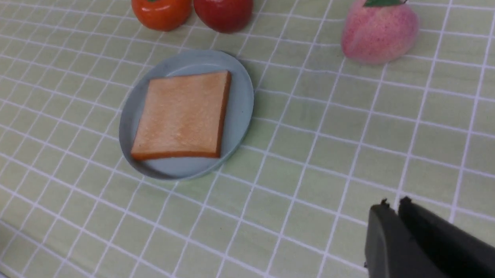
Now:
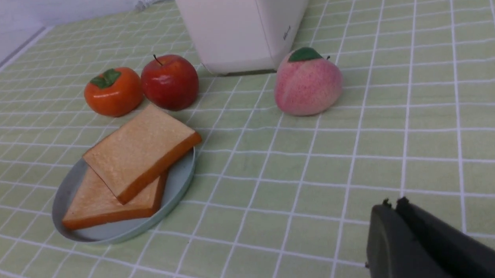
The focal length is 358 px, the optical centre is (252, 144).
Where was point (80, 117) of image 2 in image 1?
[126, 25]
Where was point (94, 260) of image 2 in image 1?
[165, 193]
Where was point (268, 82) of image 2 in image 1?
[330, 9]
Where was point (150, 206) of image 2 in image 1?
[213, 150]
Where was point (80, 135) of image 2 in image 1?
[128, 49]
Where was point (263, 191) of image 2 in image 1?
[321, 147]
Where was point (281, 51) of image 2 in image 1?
out of view
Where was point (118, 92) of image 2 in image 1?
[168, 6]
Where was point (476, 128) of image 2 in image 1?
out of view
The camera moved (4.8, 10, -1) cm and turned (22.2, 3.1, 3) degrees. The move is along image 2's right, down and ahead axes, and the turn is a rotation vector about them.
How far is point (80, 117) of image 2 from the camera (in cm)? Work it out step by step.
In image 1: (126, 25)
Lens distortion: small
Corrected for the turn = (126, 25) rotated by (-22.2, -3.1, -3) degrees = (108, 174)
Shift in y = 174 - 117 = 57 px
Pixels from centre = 174 - 144 = 30 px
Depth = (focal length · move down - pixels from centre · move ahead) / shift = (358 · 10 - 30 · (-1)) / 57 = (3580 - (-30)) / 57 = 3610 / 57 = 63.3 cm
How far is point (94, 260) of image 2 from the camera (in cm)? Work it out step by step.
In image 1: (165, 193)
Lens distortion: small
Corrected for the turn = (165, 193) rotated by (-22.2, -3.1, -3) degrees = (137, 359)
Shift in y = 359 - 260 = 99 px
Pixels from centre = 359 - 144 = 215 px
Depth = (focal length · move down - pixels from centre · move ahead) / shift = (358 · 10 - 215 · (-1)) / 99 = (3580 - (-215)) / 99 = 3795 / 99 = 38.3 cm
